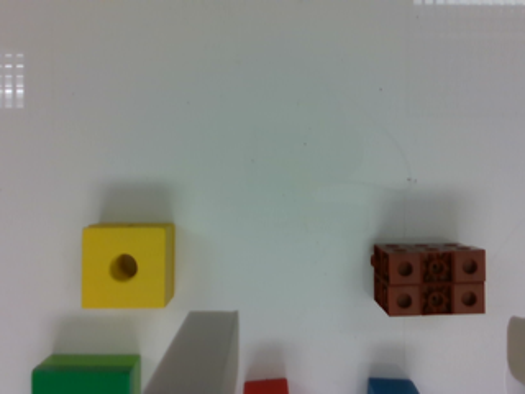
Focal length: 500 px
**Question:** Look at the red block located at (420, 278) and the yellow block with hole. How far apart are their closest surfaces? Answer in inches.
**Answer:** ~4.9 inches

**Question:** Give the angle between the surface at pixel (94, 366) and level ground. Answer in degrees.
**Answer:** ~89°

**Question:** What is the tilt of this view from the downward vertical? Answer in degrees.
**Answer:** ~2°

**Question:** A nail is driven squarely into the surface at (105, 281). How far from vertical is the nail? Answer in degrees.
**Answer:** ~1°

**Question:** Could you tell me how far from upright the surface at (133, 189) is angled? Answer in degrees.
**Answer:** ~90°

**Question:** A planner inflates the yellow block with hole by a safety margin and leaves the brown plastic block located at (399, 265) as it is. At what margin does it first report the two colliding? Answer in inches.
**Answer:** ~4.9 inches

